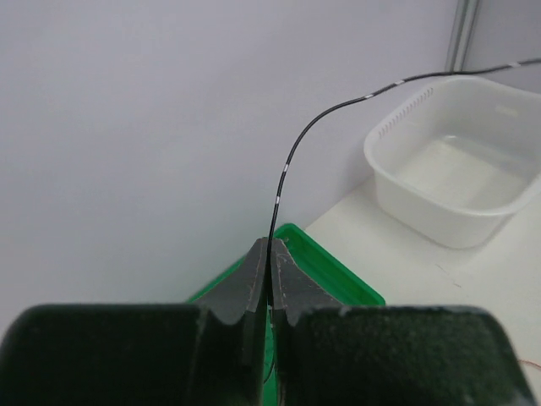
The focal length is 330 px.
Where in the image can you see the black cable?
(293, 148)

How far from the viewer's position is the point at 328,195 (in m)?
0.718

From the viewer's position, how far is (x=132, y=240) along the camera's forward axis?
0.467 metres

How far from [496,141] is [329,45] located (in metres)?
0.509

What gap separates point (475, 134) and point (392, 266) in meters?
0.408

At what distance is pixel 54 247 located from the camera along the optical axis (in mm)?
402

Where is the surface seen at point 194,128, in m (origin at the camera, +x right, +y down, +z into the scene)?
(-0.088, -0.106, 0.427)

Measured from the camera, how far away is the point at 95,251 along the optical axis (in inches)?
17.37

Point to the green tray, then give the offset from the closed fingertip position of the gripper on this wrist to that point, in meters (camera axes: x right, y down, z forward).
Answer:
[338, 274], offset (0.139, 0.099, 0.452)

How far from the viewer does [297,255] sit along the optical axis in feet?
2.266

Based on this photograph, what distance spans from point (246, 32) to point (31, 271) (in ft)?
1.264

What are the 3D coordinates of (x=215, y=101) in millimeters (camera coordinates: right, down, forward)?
(-61, -139, 424)

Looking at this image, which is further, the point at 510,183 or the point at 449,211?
the point at 510,183

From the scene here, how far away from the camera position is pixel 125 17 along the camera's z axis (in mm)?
315

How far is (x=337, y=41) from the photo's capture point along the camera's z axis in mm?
492

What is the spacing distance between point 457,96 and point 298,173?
0.435 m

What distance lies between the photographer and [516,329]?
51.3cm

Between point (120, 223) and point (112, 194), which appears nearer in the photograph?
point (112, 194)

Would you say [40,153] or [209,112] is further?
[209,112]
